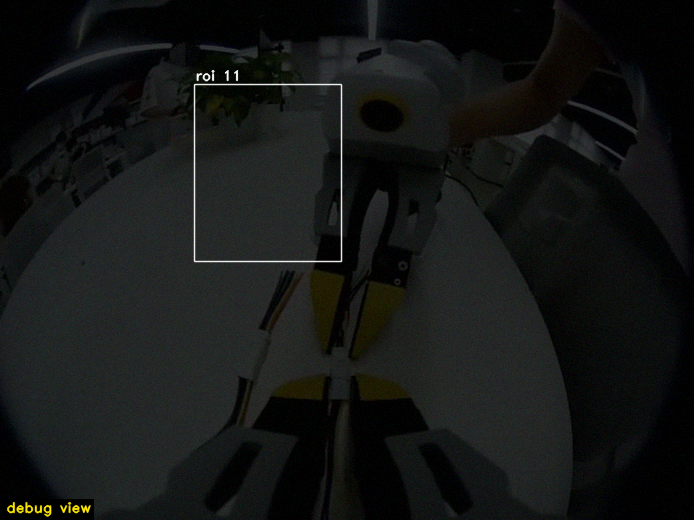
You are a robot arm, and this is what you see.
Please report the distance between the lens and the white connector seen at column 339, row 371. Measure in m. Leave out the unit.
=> 0.121
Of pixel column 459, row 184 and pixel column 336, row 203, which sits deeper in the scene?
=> pixel column 459, row 184
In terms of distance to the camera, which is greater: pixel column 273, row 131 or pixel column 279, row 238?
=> pixel column 273, row 131
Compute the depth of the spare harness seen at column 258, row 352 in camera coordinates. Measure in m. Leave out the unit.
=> 0.123
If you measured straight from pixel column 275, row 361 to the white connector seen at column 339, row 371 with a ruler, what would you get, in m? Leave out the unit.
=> 0.040
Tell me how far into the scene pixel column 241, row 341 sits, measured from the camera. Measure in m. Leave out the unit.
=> 0.133
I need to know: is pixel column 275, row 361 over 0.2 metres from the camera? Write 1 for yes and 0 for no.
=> 0
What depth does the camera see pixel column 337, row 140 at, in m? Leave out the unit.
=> 0.122
